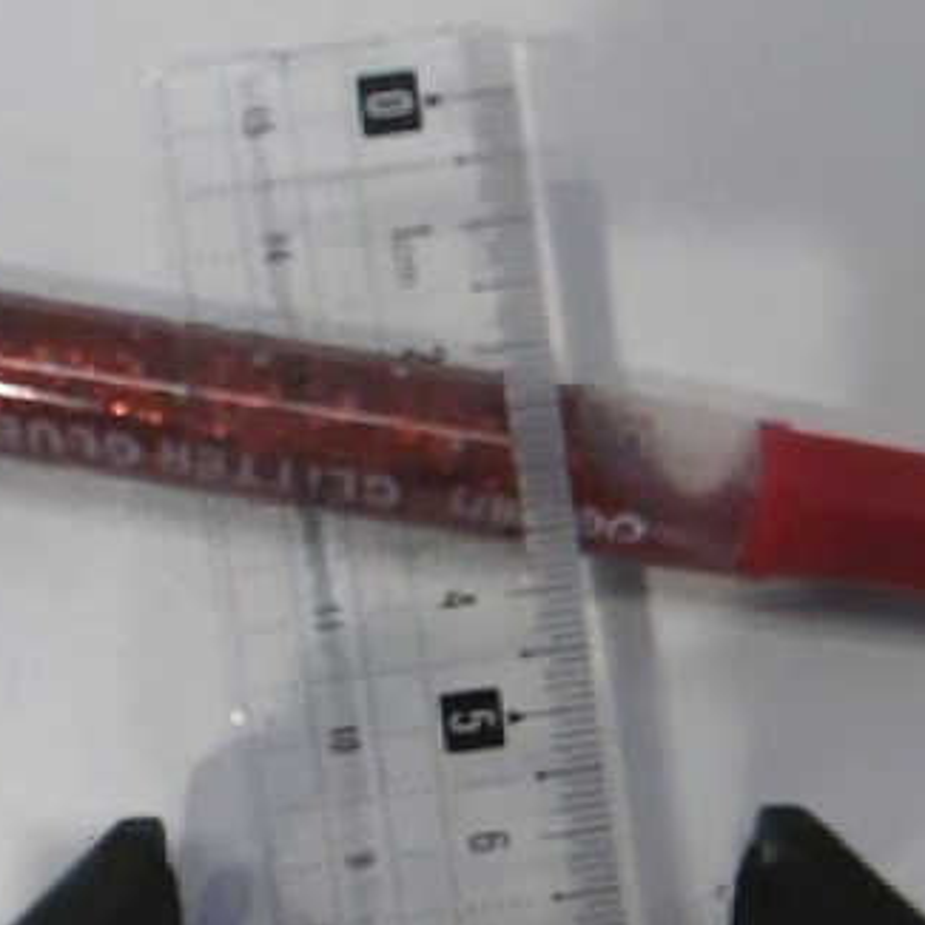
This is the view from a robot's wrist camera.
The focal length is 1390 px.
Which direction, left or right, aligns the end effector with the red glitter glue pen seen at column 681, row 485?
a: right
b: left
a
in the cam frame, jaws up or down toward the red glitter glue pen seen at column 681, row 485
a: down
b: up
b
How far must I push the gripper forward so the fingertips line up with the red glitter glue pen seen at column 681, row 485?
0.9 centimetres
